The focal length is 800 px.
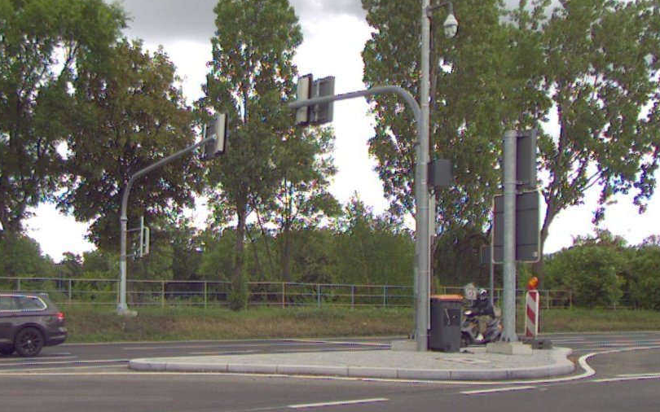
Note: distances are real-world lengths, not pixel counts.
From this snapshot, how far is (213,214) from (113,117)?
34.6 ft

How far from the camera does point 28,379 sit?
11.1m

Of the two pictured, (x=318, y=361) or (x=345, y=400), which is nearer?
(x=345, y=400)

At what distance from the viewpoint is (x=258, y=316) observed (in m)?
31.2

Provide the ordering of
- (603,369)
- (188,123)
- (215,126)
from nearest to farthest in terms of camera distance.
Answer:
(603,369)
(215,126)
(188,123)

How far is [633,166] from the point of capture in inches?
1997

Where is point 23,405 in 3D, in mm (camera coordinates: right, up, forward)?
(-3504, -2180, 8636)

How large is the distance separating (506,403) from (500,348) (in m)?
5.92

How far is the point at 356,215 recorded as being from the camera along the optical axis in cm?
5153

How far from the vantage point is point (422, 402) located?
9976mm

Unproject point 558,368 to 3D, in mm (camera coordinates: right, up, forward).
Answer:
(3739, -2636, 14107)

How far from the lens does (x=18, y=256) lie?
3310cm

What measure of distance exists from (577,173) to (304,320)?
85.3 ft

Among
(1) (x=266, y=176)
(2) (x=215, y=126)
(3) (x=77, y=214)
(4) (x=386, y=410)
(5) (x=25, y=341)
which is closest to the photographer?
(4) (x=386, y=410)

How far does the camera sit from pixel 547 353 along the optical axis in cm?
1536

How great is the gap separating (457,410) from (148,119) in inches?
1056

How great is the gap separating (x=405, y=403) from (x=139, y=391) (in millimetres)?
3360

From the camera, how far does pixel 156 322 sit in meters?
27.7

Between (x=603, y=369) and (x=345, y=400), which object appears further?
(x=603, y=369)

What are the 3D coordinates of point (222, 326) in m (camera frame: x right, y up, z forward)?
(-3.96, -4.29, 29.27)

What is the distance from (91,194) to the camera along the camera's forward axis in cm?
3615

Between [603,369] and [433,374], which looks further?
[603,369]

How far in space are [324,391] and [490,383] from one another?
2834 millimetres
